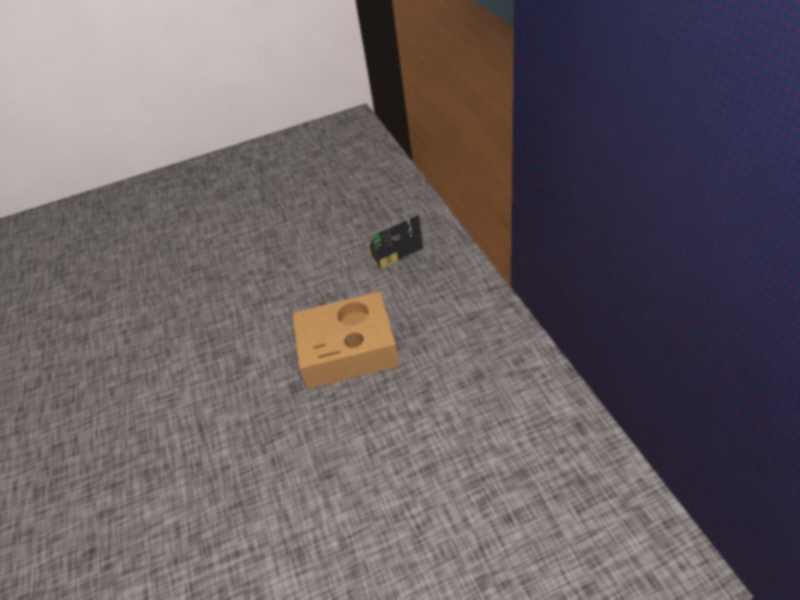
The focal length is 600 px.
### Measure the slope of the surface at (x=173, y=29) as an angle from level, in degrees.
About 90 degrees.

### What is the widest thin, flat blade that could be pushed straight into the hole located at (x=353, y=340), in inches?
About 0.8 inches.

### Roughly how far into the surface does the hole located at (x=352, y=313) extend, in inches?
About 0.6 inches.

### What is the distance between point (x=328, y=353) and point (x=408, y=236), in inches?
About 8.0 inches.

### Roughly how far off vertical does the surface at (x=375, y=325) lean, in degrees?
About 90 degrees.

